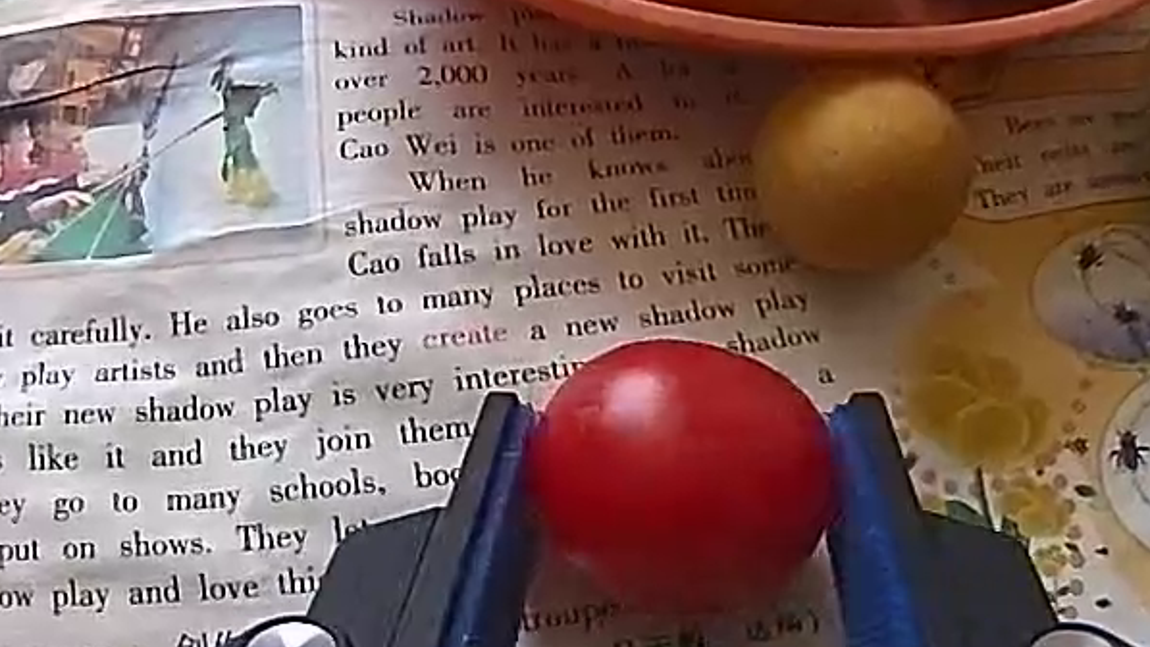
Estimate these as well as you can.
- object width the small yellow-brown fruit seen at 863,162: 2.6 cm
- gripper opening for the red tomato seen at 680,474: 2.8 cm
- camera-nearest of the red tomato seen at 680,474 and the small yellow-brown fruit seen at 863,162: The red tomato
